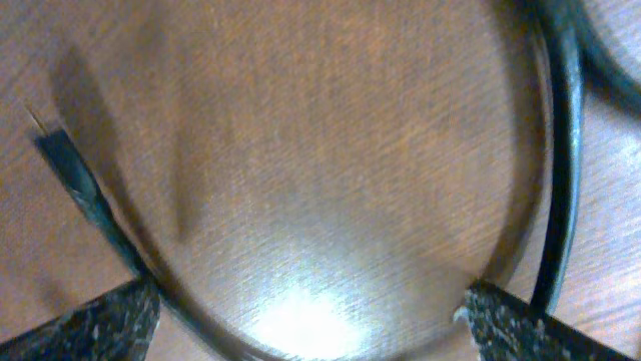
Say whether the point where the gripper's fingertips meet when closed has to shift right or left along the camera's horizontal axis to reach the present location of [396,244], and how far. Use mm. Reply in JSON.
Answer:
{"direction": "right", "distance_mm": 24}

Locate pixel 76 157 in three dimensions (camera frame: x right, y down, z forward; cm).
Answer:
(-7.8, -0.7, 10.3)

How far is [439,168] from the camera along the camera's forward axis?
0.09 m

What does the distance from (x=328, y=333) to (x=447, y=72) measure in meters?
0.10

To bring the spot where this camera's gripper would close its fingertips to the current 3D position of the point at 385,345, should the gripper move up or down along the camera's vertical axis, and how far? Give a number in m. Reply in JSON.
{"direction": "down", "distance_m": 0.025}

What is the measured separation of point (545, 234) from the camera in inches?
3.65

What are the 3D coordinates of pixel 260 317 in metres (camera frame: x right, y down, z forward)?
(-0.023, 0.050, 0.120)

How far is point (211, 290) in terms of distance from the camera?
119 mm

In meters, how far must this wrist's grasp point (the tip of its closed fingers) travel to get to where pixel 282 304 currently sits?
0.03

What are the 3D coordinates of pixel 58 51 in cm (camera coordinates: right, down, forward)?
(-7.9, -3.9, 9.7)

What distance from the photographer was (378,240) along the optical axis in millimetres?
102

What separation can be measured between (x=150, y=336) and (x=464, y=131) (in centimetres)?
10.4

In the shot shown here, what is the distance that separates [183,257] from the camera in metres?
0.12

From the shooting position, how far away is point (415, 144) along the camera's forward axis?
90mm

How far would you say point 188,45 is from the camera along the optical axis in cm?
9.1

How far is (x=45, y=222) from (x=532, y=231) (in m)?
0.17

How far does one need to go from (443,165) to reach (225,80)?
66 millimetres

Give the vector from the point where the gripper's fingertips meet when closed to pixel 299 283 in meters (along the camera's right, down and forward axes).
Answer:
(-0.007, 0.001, 0.017)

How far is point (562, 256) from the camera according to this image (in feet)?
0.29

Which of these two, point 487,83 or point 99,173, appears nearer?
point 487,83

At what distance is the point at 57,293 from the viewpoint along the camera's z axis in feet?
0.43

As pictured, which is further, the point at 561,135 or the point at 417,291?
the point at 417,291

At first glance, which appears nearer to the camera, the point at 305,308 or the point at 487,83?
the point at 487,83

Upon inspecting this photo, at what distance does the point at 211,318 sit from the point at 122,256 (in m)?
0.04

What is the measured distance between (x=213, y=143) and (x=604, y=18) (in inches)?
4.10
